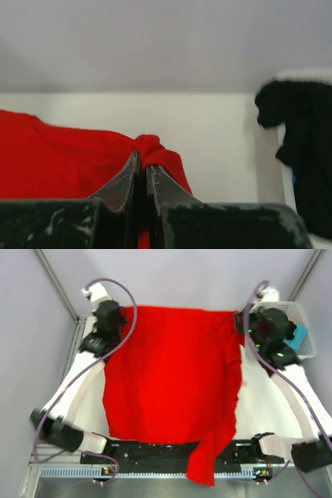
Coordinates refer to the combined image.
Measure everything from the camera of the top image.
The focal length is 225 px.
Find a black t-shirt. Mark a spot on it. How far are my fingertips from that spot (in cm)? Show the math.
Where the fingertips would meet: at (144, 157), depth: about 14.9 cm
Black t-shirt: at (317, 150), depth: about 32.8 cm
Ahead = object depth - fingertip depth = 32.8 - 14.9 = 17.9 cm
Right of the fingertips: about 25.1 cm
Down from the fingertips: about 1.6 cm
Straight-line distance = sqrt(ahead^2 + right^2 + down^2) = sqrt(17.9^2 + 25.1^2 + 1.6^2) = 30.9 cm
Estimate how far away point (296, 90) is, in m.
0.408
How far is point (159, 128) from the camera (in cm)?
58.4
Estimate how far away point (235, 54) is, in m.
0.514
